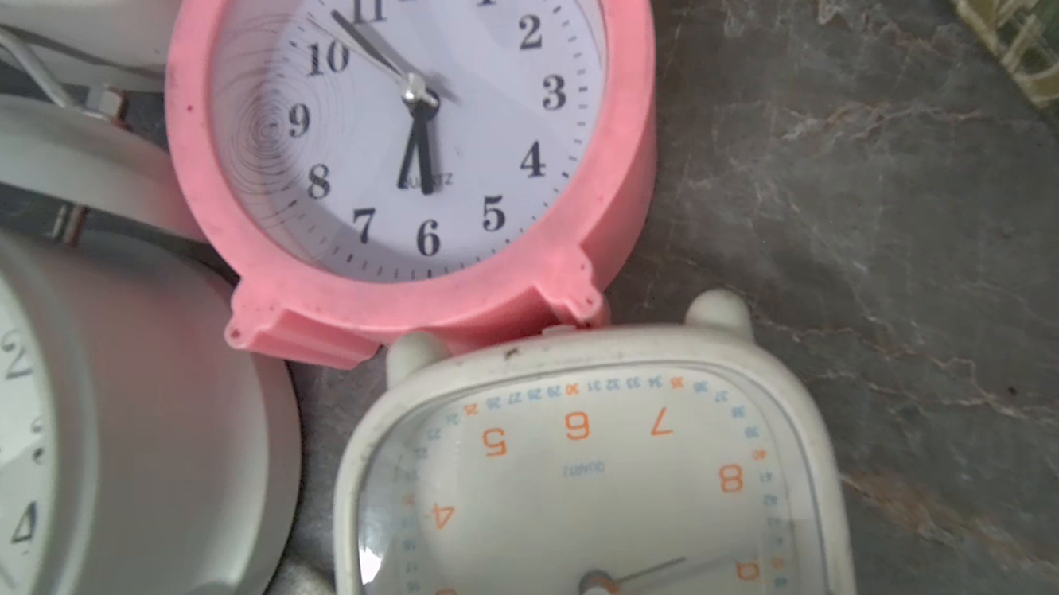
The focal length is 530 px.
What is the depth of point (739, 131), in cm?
14.3
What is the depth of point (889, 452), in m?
0.133
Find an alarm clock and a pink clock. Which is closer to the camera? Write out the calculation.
Alarm clock: pixel (599, 588), depth ~ 9.2 cm
Pink clock: pixel (414, 51), depth ~ 12.3 cm
Compare the depths: 9.2 < 12.3
Answer: alarm clock
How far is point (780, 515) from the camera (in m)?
0.093
